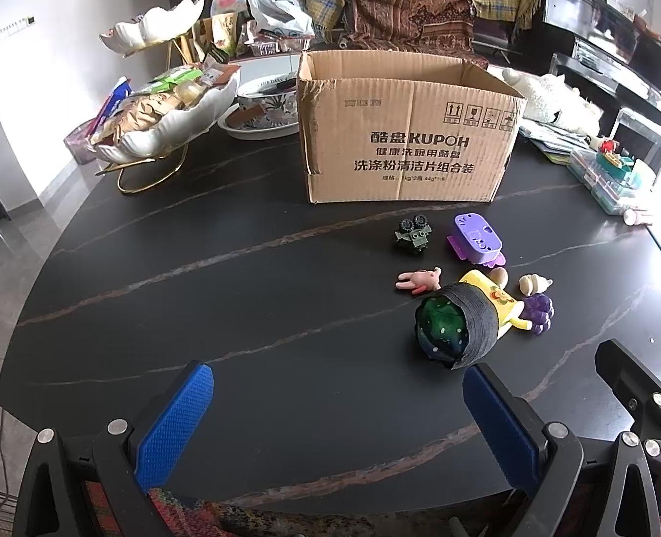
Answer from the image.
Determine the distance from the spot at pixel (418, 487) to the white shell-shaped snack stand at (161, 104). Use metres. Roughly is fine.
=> It's about 0.51m.
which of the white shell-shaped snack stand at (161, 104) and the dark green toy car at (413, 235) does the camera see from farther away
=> The white shell-shaped snack stand is more distant.
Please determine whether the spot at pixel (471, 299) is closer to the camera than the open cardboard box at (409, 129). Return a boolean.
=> true
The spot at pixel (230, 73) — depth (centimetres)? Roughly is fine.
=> The camera is 37cm from the spot at pixel (230, 73).
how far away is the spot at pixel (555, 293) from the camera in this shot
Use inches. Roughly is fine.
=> The depth is 10in.
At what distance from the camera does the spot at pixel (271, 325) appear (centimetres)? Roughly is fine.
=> Roughly 26cm from the viewpoint.
